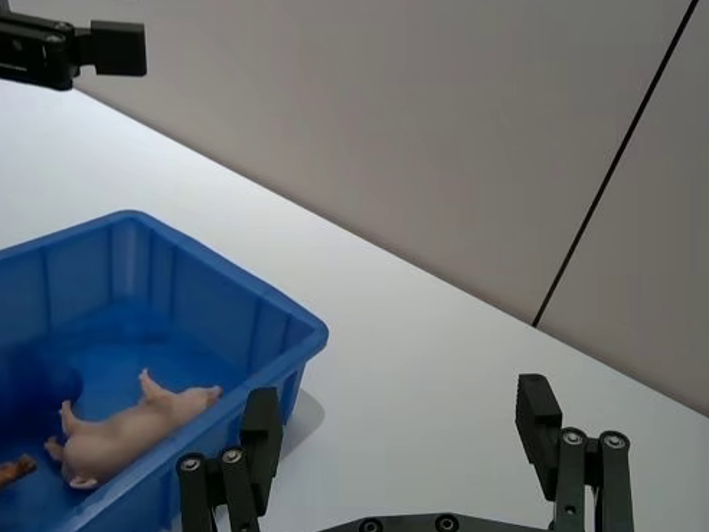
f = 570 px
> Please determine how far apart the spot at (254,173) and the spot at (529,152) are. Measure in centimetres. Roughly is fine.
About 31 cm.
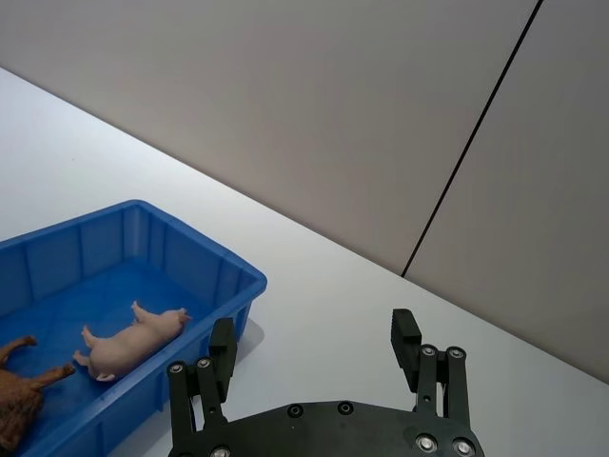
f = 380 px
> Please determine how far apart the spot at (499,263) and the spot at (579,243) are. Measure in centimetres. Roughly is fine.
About 9 cm.
